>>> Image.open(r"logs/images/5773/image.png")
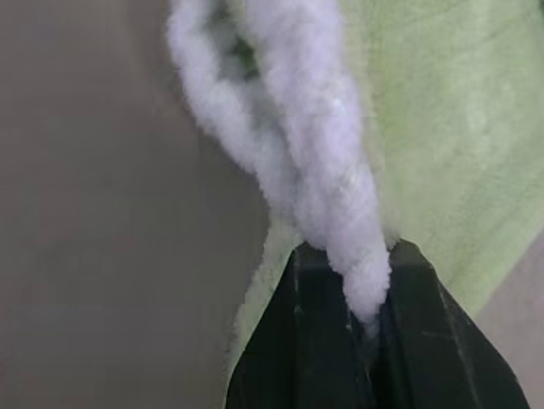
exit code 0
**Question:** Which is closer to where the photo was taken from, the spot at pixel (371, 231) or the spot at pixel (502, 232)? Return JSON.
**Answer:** {"result": "spot at pixel (371, 231)"}

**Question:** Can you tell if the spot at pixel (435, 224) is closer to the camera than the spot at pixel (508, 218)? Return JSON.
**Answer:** {"result": true}

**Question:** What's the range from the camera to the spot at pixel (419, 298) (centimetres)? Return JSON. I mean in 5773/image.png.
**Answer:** {"result_cm": 6.9}

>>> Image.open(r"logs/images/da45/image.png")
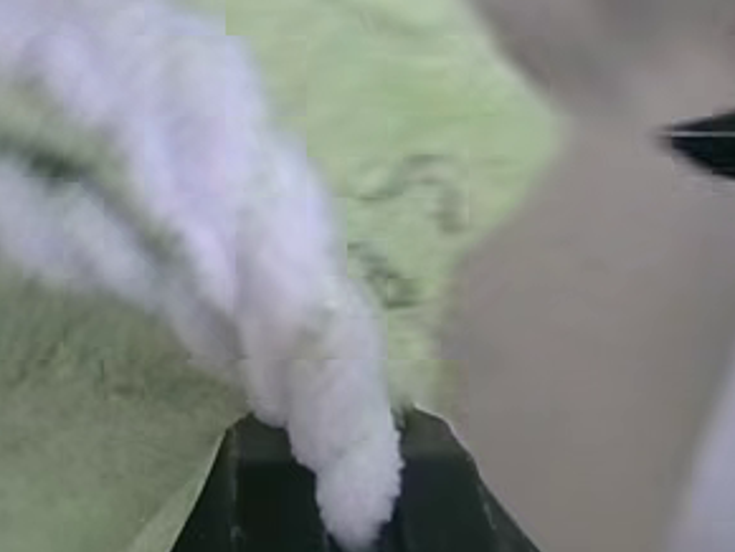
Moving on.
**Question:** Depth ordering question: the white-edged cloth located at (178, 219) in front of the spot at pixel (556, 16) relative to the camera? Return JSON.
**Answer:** {"result": true}

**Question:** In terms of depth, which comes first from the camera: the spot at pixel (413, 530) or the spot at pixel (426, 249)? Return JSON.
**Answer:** {"result": "spot at pixel (413, 530)"}

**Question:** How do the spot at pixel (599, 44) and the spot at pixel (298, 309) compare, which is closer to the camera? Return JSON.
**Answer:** {"result": "spot at pixel (298, 309)"}

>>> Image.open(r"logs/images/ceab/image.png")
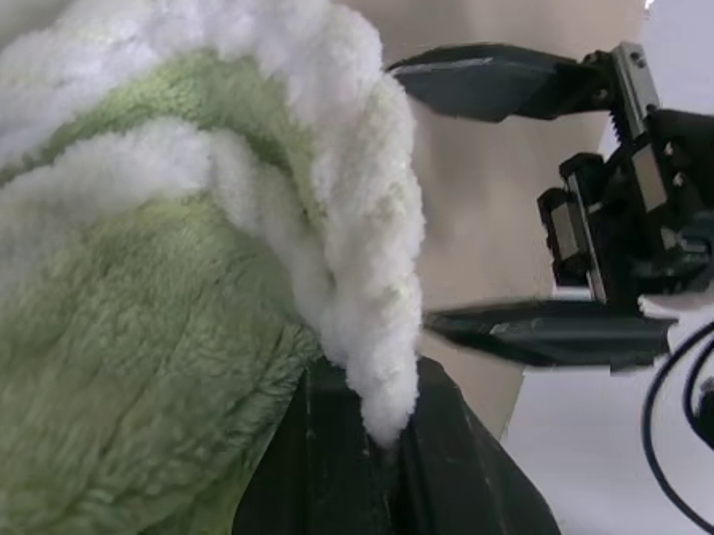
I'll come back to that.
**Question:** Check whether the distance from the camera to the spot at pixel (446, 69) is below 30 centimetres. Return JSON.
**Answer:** {"result": true}

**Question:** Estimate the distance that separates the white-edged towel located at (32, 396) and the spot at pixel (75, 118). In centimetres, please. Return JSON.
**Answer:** {"result_cm": 3.8}

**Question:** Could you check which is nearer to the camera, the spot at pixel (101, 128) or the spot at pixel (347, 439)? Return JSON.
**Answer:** {"result": "spot at pixel (347, 439)"}

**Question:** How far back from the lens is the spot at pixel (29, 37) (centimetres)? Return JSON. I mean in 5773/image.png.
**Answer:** {"result_cm": 7.9}

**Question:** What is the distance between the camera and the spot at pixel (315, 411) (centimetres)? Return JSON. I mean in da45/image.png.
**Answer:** {"result_cm": 7.2}

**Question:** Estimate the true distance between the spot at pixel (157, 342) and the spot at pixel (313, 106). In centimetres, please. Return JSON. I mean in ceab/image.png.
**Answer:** {"result_cm": 3.8}

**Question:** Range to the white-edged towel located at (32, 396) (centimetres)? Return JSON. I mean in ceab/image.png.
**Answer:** {"result_cm": 7.1}

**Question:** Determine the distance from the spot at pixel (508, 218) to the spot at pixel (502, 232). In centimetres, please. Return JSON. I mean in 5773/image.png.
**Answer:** {"result_cm": 0.5}

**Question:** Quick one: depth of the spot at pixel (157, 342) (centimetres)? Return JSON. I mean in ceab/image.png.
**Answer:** {"result_cm": 8.3}

